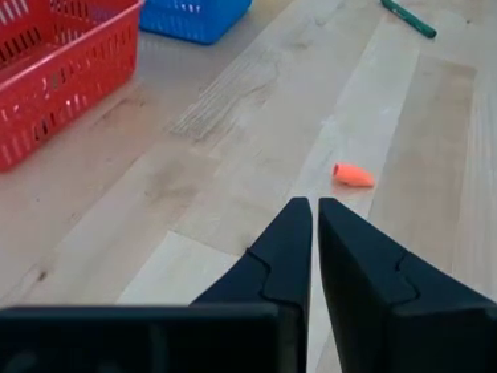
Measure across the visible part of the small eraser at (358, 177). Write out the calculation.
Physical size ~ 2.5 cm
Edge pixels: (333, 172), (373, 180)
Size in pixels = sqrt((373 - 333)**2 + (180 - 172)**2) = 41 px
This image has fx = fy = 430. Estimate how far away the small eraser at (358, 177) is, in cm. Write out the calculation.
Distance from the camera = focal length * physical size / size in pixels = 430 * 2.5 / 41 = 26.2 cm
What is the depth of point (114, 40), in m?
0.287
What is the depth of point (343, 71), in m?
0.352
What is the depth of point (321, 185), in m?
0.254
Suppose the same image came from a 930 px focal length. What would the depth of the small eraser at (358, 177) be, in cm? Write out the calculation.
Distance from the camera = focal length * physical size / size in pixels = 930 * 2.5 / 41 = 56.7 cm
